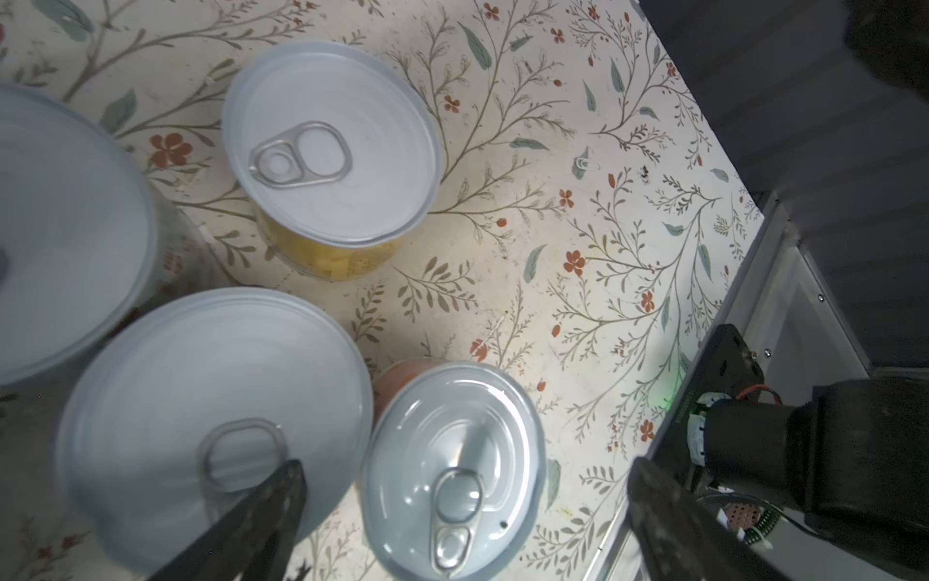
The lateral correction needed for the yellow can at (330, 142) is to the left.
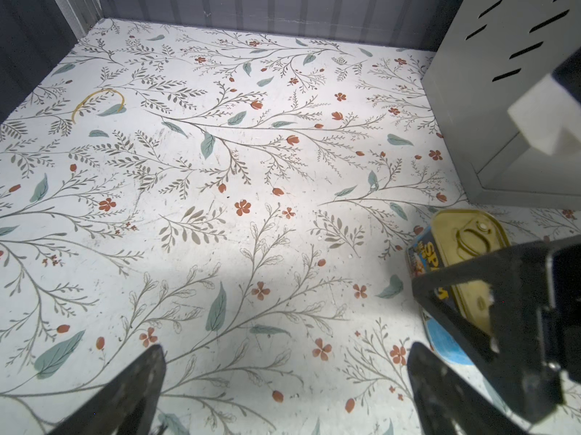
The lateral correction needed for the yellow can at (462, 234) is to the right.
